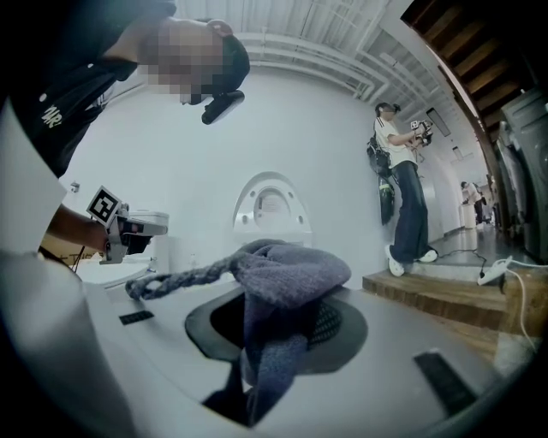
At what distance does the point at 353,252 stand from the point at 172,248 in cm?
134.6

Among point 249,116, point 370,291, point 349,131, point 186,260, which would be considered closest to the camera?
point 186,260

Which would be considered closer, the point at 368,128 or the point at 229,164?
the point at 229,164

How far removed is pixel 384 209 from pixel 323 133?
0.889m

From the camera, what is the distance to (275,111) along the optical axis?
3.351ft

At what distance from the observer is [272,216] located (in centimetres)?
76.6

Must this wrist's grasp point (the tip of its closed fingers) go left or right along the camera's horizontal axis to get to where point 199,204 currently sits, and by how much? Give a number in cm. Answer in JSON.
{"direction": "left", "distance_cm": 52.6}

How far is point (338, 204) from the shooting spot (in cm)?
98.7

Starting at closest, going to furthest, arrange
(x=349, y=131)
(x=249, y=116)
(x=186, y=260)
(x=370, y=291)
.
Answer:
(x=186, y=260)
(x=370, y=291)
(x=249, y=116)
(x=349, y=131)

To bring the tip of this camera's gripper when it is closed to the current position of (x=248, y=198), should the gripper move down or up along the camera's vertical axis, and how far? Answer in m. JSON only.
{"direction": "up", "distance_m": 0.164}

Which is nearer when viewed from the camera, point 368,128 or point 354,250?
point 354,250

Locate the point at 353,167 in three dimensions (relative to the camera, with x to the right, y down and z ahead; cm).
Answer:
(70.5, -47.8, 108.1)

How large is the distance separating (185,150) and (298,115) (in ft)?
3.501

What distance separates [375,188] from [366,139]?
64.6cm

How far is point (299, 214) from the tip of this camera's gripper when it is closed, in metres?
0.602

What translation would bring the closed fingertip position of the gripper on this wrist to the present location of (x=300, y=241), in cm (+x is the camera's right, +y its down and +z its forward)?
(12.0, 7.2, 54.2)

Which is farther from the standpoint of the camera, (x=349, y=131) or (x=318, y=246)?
(x=349, y=131)

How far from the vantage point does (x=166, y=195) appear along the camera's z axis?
0.746 m

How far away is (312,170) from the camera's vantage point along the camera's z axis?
98.8 centimetres

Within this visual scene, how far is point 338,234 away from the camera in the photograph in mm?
947

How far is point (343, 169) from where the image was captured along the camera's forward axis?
1.053 metres

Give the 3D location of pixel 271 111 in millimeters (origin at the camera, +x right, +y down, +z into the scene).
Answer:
(-67, -1000, 1014)

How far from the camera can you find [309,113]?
3.588 ft

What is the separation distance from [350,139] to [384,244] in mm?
1128

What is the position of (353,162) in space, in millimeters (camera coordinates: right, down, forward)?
(717, -527, 1091)

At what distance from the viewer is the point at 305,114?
3.545 ft

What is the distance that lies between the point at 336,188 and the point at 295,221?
0.577 meters
